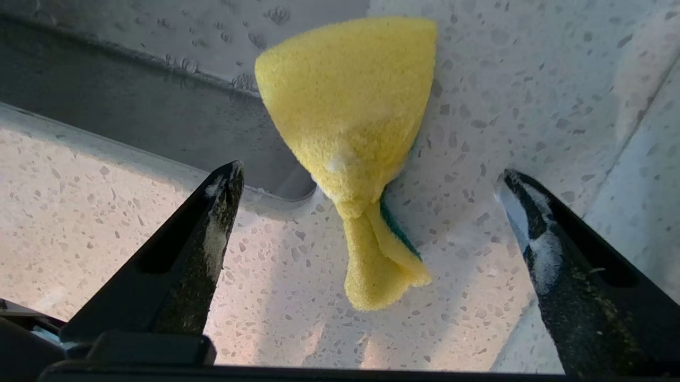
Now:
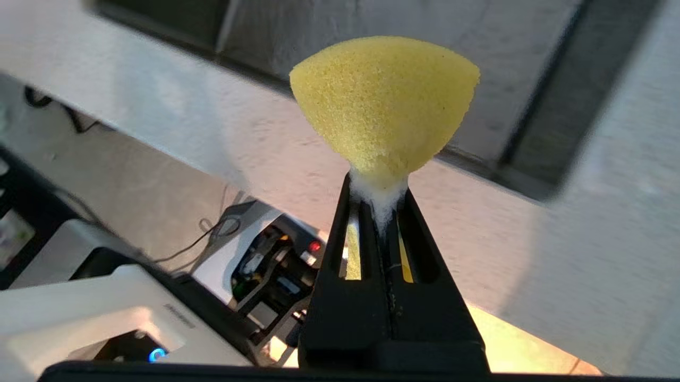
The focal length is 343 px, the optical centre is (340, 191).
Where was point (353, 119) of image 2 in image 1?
moved
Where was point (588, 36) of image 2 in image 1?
out of view
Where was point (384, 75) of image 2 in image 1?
moved
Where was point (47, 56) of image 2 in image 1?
out of view
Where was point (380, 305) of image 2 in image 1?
on the gripper
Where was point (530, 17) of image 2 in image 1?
out of view
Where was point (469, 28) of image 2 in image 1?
out of view
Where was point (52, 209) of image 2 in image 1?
out of view
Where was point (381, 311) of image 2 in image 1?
on the gripper
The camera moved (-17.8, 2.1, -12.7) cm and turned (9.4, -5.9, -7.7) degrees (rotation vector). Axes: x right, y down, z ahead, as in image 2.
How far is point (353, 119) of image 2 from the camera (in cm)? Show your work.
In image 1: it moved, so can't triangulate
Estimated depth ≈ 10.0 cm
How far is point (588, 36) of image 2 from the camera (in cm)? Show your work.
In image 1: out of view, so can't triangulate
Estimated depth ≈ 37.6 cm
